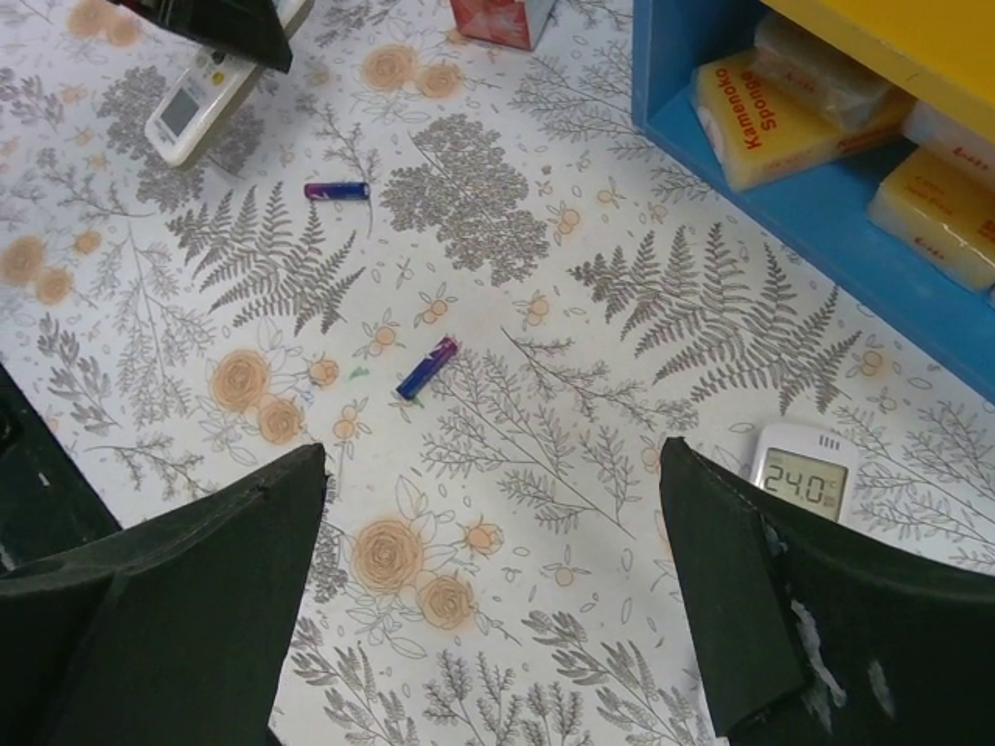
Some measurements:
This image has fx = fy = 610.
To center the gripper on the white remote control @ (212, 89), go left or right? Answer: left
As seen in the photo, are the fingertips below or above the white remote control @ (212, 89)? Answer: below
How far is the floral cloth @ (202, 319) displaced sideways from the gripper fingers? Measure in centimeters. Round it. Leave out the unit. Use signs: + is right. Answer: -19
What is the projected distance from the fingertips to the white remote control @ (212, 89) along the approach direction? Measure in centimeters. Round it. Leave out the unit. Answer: 28
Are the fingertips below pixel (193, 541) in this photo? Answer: no
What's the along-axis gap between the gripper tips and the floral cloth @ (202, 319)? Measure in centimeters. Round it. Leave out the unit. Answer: 20
